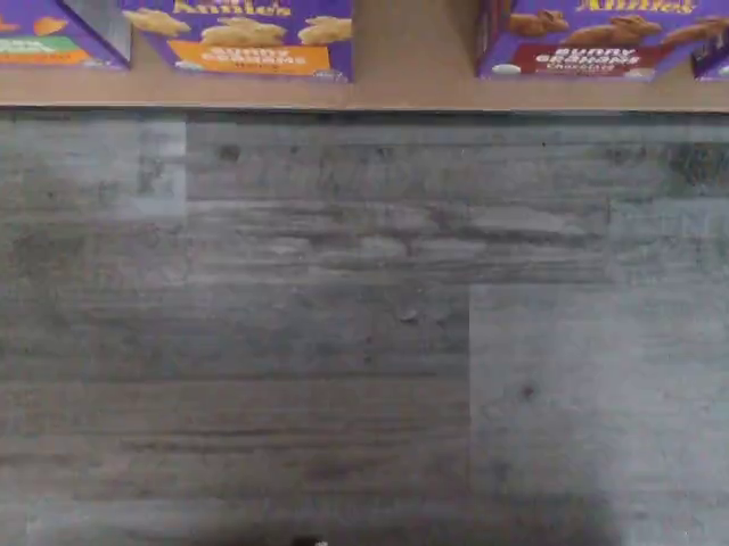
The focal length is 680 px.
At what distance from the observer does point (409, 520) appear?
61.0cm

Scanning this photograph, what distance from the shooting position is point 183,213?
0.606 metres

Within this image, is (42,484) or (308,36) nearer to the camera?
(308,36)

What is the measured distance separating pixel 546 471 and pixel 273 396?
0.251 meters

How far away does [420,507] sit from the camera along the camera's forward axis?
2.003ft

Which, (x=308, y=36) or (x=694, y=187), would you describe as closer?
(x=308, y=36)

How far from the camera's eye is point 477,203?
0.612 meters

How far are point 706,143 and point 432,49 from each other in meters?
0.269

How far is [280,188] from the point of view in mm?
608

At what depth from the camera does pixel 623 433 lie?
615 mm

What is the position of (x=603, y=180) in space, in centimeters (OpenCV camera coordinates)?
(20.4, -9.4, 61.4)

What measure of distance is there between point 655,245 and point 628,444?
0.587 ft

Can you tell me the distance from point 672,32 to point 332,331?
1.140ft

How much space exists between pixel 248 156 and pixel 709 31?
1.206 ft

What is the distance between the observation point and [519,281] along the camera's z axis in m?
0.612

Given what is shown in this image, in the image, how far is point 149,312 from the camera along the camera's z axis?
0.605 metres

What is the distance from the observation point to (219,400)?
1.989 ft

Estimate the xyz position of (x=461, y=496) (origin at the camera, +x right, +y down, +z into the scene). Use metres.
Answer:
(0.078, 0.187, 0.611)

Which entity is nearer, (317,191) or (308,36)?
(308,36)

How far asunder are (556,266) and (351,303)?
18.6cm

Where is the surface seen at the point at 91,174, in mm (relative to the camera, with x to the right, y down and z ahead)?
(-247, -97, 604)
